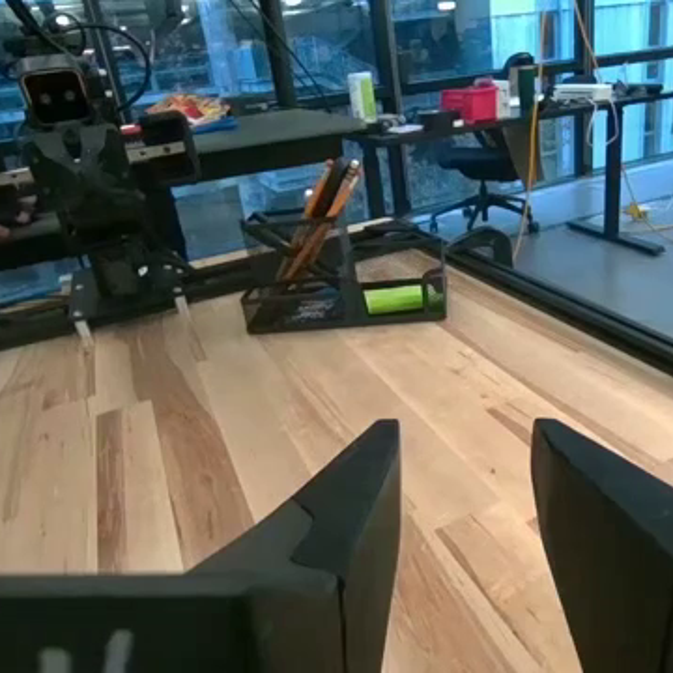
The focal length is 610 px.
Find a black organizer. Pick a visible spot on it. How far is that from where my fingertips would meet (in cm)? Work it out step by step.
Where the fingertips would meet: pixel (479, 439), depth: about 10.9 cm
Black organizer: pixel (313, 301), depth: about 61.6 cm
Forward = object depth - fingertip depth = 61.6 - 10.9 = 50.7 cm
Right of the fingertips: about -11.9 cm
Down from the fingertips: about -5.4 cm
Straight-line distance = sqrt(forward^2 + right^2 + down^2) = sqrt(50.7^2 + (-11.9)^2 + (-5.4)^2) = 52.4 cm
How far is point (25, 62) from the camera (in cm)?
49.0
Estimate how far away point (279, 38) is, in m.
1.35
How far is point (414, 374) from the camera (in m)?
0.50
